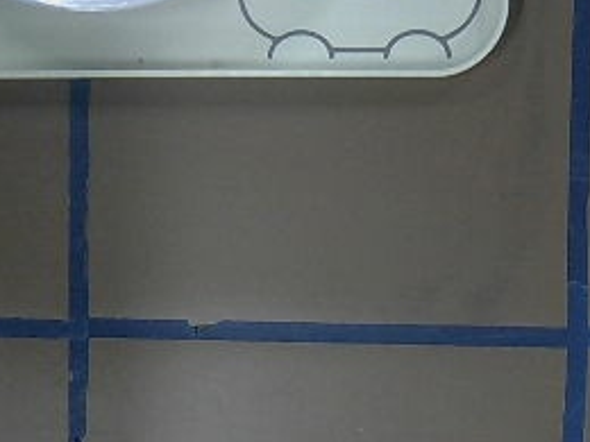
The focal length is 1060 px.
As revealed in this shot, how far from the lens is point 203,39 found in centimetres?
52.8

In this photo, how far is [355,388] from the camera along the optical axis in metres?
0.51

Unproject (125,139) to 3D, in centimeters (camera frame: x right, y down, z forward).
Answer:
(-8.0, -3.8, 53.3)

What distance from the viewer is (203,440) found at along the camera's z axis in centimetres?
52.0

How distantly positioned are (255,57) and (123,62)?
6.4cm

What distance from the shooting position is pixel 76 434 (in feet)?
1.74

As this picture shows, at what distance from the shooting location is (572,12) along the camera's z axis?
0.50 m

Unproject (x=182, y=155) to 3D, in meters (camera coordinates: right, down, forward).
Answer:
(-0.053, -0.031, 0.528)

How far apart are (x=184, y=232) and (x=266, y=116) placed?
68 mm

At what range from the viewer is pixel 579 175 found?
0.50m

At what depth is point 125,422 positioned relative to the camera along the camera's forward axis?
0.53 metres

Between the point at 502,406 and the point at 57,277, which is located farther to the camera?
the point at 57,277

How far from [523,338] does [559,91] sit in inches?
4.69

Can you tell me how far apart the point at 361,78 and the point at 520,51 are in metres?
0.08

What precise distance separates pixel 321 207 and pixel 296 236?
19mm

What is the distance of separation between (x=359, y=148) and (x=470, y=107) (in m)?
0.06

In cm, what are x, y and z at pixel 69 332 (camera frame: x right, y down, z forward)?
(-10.9, 5.5, 53.3)

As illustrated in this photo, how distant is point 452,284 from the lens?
50.4 cm

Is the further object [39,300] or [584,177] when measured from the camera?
[39,300]

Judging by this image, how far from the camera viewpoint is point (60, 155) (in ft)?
1.77

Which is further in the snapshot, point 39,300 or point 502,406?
point 39,300
